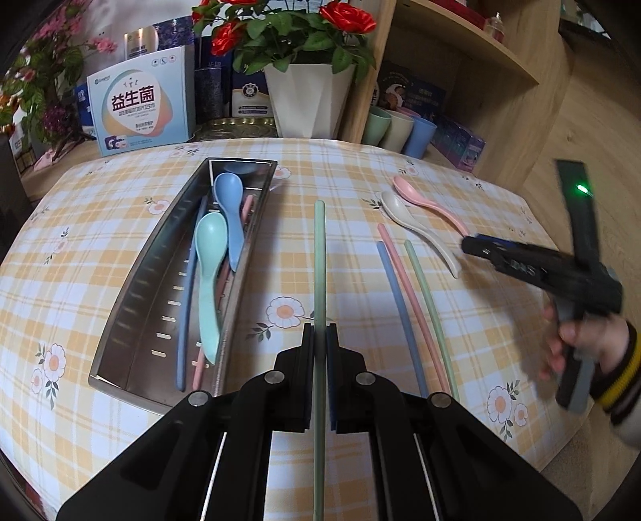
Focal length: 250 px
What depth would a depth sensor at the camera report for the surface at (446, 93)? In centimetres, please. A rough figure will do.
61
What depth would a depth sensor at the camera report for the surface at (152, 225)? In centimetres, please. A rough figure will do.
24
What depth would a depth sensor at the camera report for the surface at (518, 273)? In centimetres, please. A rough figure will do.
14
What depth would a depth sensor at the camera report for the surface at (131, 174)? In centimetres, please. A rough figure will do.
30
